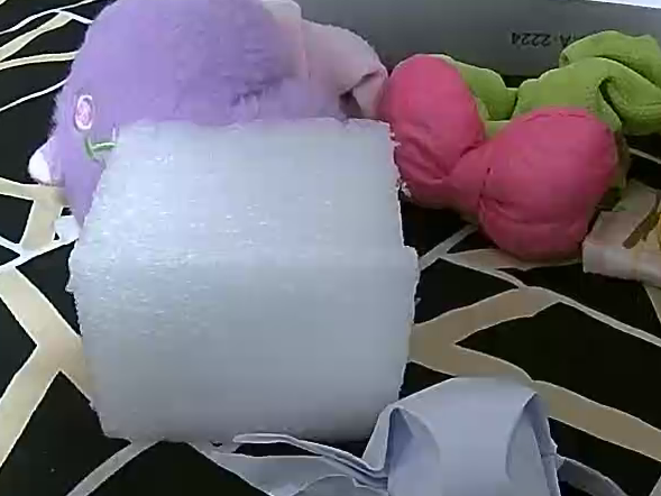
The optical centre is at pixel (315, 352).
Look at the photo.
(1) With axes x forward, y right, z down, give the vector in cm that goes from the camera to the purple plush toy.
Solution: (20.0, -2.4, -6.7)
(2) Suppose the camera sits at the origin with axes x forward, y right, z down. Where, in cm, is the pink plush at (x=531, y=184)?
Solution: (20.3, 5.5, -3.6)
